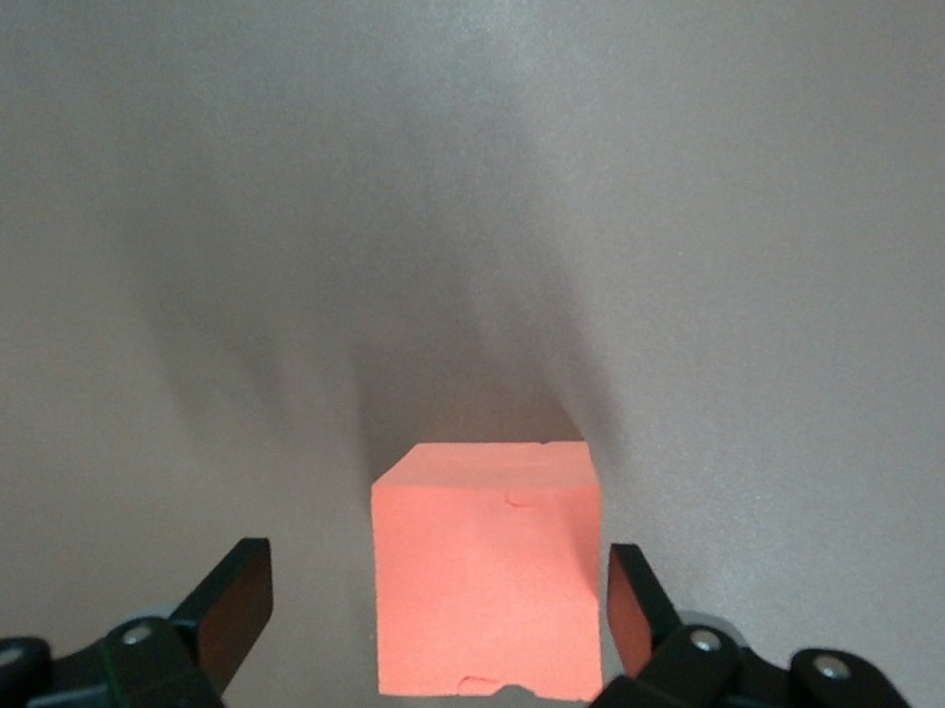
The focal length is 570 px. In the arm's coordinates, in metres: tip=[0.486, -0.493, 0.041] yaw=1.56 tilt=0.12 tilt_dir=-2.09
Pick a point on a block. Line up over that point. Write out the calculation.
Block: at (489, 567)
Where the gripper would land: (441, 576)
Offset right in the image ≈ 0.016 m
Offset up in the image ≈ 0.009 m
Image right, in the arm's axes = (cos(yaw), sin(yaw)) = (cos(1.56), sin(1.56)) = (0.011, 1.000)
Image up, in the arm's axes = (-sin(yaw), cos(yaw)) = (-1.000, 0.011)
Move = offset right × image right + offset up × image up = 0.016 × (0.011, 1.000) + 0.009 × (-1.000, 0.011) = (-0.009, 0.016) m
Goal = tip + move = (0.486, -0.493) + (-0.009, 0.016) = (0.477, -0.477) m
Distance to move = √((-0.009)² + 0.016²) = 0.018 m
Lined up before moving (within 0.02 m)? 0.018 < 0.02, so yes
